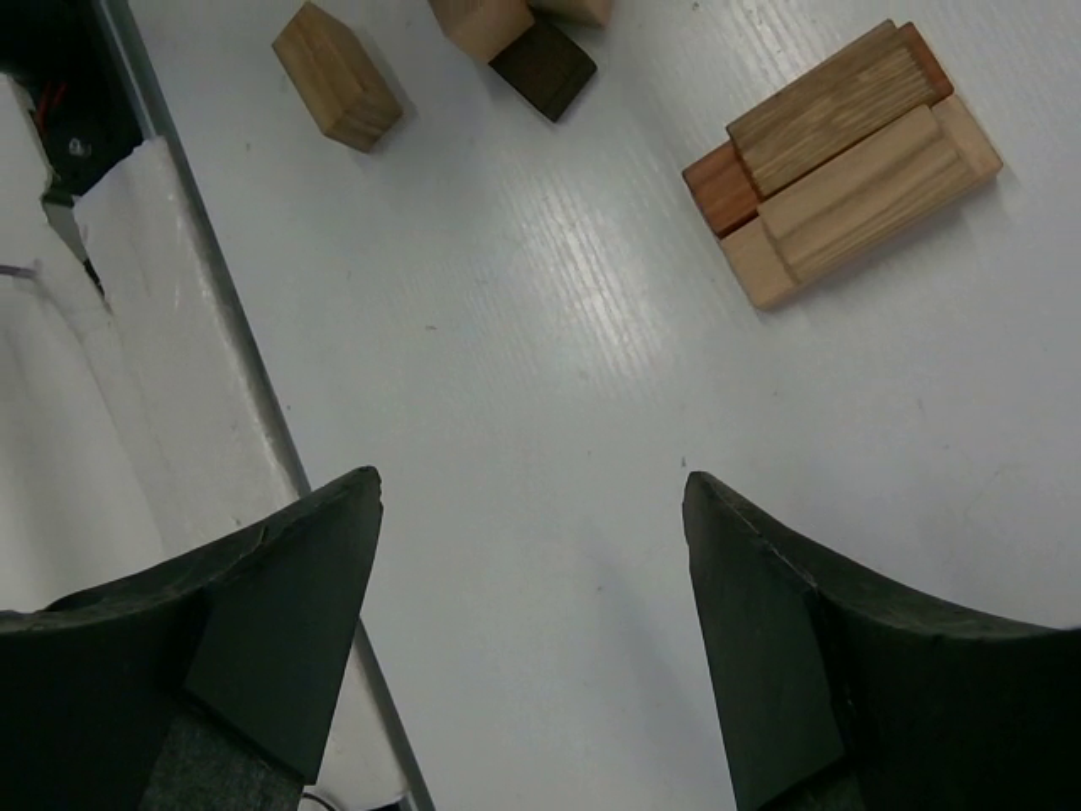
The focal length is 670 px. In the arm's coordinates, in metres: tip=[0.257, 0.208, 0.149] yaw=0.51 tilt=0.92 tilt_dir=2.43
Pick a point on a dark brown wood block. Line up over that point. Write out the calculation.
Dark brown wood block: pixel (543, 66)
Going straight down, the gripper lands at: (683, 436)
Error right in the image ≈ -0.056 m
Error up in the image ≈ 0.155 m
Image right, in the arm's axes = (cos(yaw), sin(yaw)) = (cos(0.51), sin(0.51)) = (0.873, 0.488)
Image up, in the arm's axes = (-sin(yaw), cos(yaw)) = (-0.488, 0.873)
Move = error right × image right + error up × image up = -0.056 × (0.873, 0.488) + 0.155 × (-0.488, 0.873) = (-0.125, 0.108) m
Target = tip + move = (0.257, 0.208) + (-0.125, 0.108) = (0.132, 0.316) m
Length of the move = √((-0.125)² + 0.108²) = 0.165 m
Lined up already (within 0.02 m)? 0.165 ≥ 0.02, so no
